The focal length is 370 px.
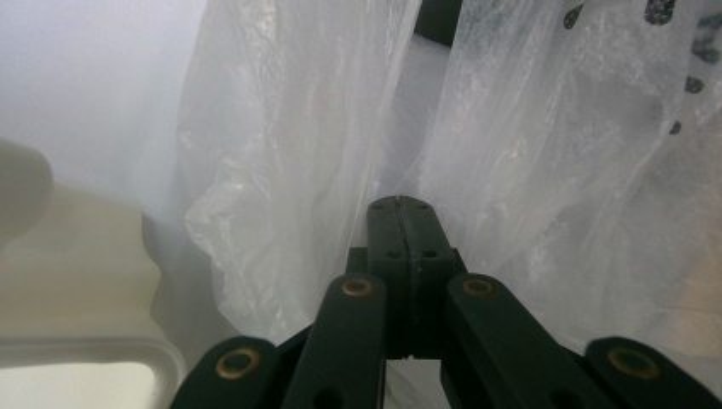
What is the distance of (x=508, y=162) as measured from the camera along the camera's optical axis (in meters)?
0.115

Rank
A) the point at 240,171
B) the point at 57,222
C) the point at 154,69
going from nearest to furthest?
the point at 57,222 → the point at 240,171 → the point at 154,69

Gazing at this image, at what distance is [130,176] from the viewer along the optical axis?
13.3 cm

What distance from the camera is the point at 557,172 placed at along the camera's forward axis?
4.51 inches

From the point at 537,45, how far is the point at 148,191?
13.9 centimetres

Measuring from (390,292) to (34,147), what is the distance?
0.148m

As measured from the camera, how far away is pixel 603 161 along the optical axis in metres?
0.113

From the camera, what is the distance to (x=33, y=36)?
148 mm

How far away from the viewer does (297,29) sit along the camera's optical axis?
0.118 meters

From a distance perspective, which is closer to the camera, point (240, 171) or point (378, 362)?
point (378, 362)

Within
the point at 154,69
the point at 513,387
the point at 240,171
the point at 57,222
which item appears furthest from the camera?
the point at 154,69

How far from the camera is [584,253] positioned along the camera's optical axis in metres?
0.109

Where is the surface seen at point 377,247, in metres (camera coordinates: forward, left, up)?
(0.083, -0.004, -0.010)

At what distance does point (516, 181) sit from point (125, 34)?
15.5cm

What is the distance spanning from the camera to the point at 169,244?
0.127 m

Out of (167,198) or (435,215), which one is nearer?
(435,215)

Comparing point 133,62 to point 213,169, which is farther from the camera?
point 133,62

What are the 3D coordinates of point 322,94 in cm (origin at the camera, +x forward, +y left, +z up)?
(11.9, 1.2, 3.5)

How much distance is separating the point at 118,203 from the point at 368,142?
90 mm

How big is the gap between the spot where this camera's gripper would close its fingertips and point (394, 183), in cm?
1.4

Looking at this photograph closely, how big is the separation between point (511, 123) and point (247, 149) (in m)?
0.084

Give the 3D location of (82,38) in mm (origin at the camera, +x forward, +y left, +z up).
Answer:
(145, 110, 66)

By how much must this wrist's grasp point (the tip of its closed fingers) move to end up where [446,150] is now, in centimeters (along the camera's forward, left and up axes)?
(0.3, -1.7, 2.5)

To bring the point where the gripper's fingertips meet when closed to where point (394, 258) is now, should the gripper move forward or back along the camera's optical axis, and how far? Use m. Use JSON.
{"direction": "back", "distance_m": 0.034}

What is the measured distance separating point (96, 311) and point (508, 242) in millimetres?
111

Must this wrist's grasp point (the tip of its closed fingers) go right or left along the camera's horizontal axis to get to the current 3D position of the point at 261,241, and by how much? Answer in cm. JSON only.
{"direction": "left", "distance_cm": 3.8}

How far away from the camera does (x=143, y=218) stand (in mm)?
130
